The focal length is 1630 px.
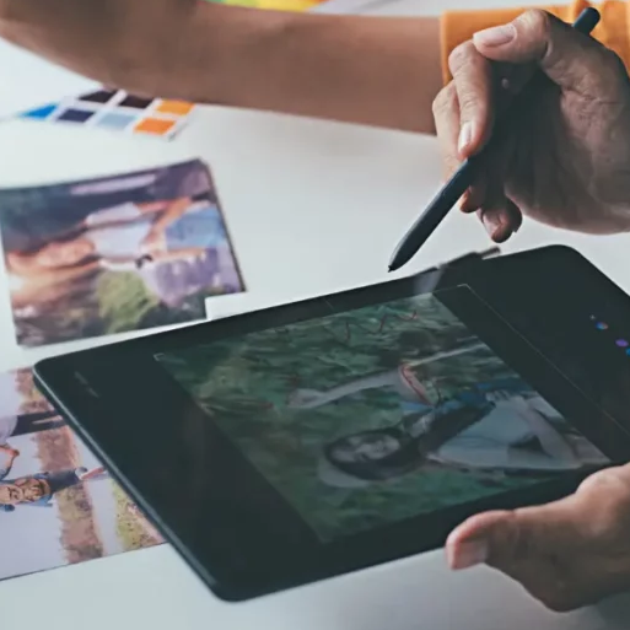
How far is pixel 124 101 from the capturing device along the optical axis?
1074mm

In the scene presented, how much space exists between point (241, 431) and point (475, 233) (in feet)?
0.93

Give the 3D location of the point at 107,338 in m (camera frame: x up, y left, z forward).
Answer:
(-0.01, 0.11, 0.87)

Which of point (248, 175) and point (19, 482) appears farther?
point (248, 175)

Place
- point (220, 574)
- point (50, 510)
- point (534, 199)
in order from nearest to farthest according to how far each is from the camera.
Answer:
point (220, 574) → point (50, 510) → point (534, 199)

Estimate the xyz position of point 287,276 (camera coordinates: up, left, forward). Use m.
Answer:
(0.02, 0.02, 0.92)

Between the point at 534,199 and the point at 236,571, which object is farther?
the point at 534,199

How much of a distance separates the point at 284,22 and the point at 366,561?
0.47 metres

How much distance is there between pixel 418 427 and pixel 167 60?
376 mm

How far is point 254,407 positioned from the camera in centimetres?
74

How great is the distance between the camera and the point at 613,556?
69 cm

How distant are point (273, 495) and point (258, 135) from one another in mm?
407

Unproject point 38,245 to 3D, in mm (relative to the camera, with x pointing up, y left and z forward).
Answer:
(41, 161, 940)

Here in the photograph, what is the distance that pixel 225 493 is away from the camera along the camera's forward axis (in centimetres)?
69

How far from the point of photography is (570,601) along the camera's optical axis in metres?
0.70

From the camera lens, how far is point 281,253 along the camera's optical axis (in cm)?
94

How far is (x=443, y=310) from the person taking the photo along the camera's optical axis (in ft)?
2.69

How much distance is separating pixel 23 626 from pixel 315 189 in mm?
386

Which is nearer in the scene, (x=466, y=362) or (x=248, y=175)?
(x=466, y=362)

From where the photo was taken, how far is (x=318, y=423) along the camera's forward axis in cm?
74

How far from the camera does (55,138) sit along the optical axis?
104 cm

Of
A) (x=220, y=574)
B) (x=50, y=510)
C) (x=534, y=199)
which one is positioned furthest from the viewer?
(x=534, y=199)

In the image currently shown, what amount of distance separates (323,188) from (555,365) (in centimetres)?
26
